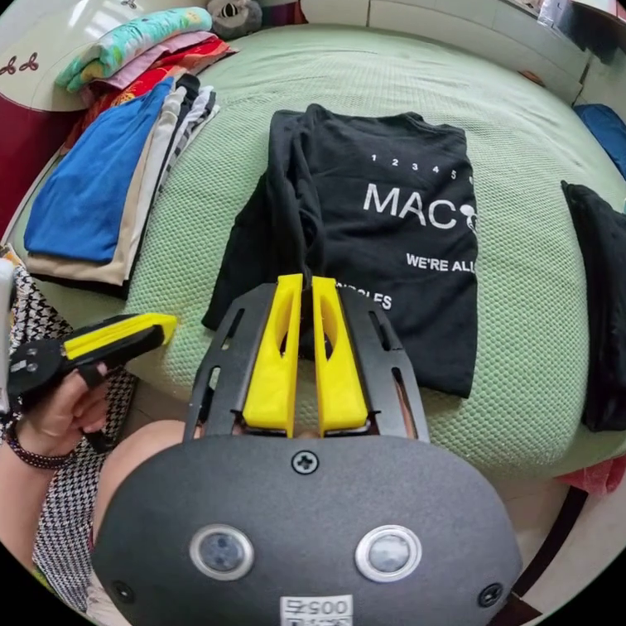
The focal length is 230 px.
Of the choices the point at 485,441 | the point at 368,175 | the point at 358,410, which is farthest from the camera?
the point at 368,175

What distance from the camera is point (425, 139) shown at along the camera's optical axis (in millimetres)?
237

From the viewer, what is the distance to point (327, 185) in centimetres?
23.5

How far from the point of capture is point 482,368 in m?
0.179

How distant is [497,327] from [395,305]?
111mm

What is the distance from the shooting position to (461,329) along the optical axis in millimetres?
188

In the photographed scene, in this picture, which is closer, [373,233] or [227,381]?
[227,381]

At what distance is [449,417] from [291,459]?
0.617 ft

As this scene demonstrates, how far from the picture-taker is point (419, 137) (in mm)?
240

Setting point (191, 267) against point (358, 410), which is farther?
point (191, 267)

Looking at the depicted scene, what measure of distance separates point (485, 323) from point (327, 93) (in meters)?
0.447

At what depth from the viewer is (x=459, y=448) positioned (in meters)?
0.171

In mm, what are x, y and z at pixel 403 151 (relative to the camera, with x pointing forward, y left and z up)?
(236, -117, 201)

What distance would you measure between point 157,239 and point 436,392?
358 millimetres

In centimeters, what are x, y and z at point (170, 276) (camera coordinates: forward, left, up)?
(23.8, 16.5, 3.8)

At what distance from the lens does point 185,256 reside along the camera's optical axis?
24.1 centimetres

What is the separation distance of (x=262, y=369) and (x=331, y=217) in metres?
0.194

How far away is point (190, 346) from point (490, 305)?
0.309 m

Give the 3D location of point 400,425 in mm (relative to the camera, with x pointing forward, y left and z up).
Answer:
(60, -25, -32)

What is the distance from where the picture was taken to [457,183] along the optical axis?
219 mm

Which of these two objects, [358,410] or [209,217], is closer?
[358,410]

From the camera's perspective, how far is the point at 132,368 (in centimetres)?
24.8

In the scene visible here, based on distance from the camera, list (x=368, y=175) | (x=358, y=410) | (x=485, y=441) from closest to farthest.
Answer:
(x=358, y=410) < (x=485, y=441) < (x=368, y=175)
